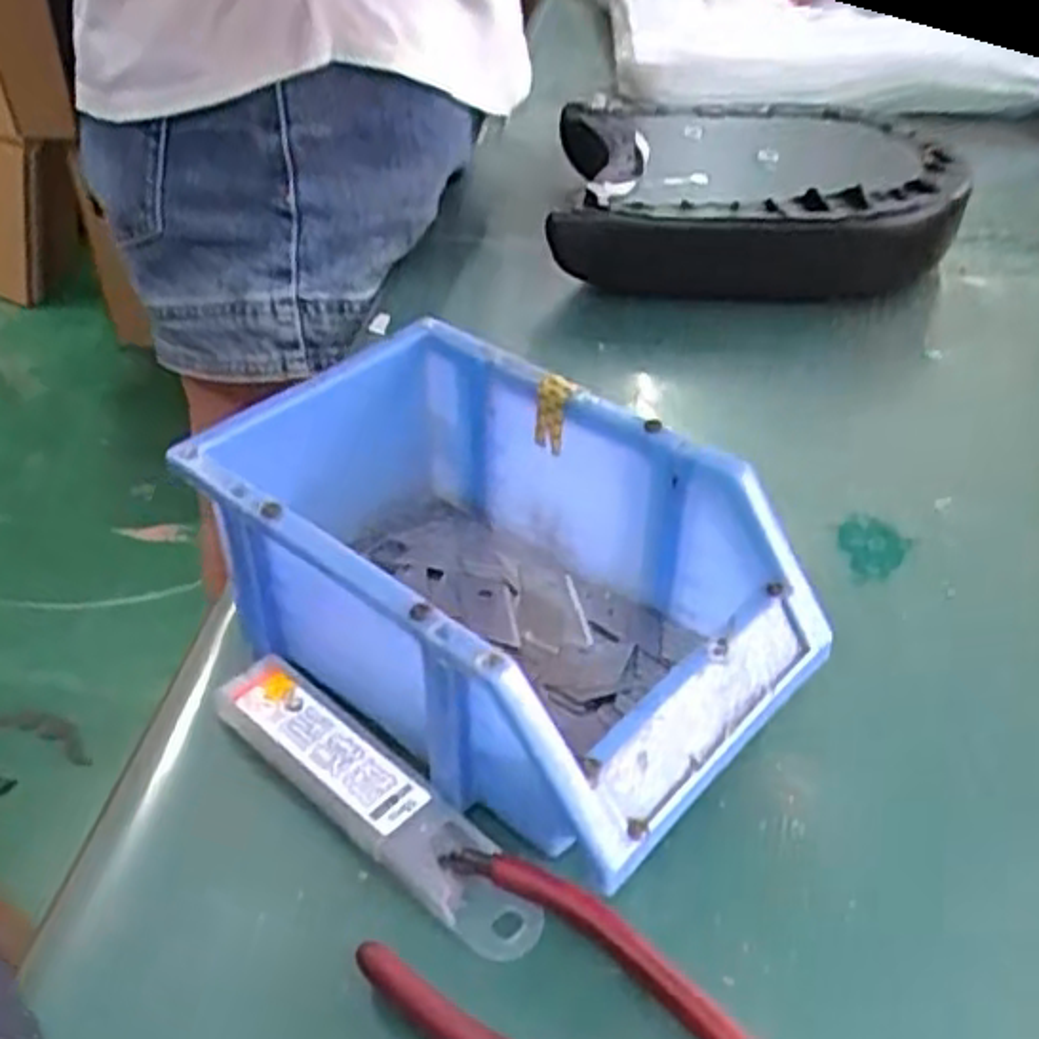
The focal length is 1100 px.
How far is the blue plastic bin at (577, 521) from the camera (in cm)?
35.6
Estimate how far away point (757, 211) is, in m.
0.587
